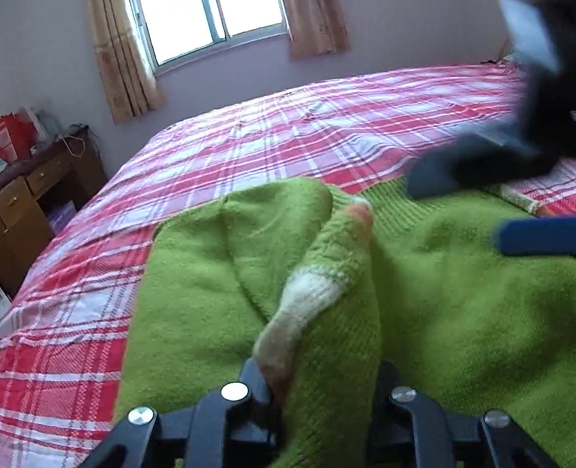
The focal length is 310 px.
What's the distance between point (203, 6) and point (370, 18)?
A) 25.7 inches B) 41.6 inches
B)
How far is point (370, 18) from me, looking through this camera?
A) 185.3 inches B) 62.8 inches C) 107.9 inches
B)
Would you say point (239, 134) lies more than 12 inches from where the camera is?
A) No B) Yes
B)
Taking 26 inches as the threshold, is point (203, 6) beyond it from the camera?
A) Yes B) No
A)
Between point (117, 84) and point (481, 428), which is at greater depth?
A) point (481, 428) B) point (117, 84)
B)
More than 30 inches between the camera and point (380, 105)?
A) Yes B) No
B)
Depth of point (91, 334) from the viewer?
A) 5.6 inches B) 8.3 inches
B)
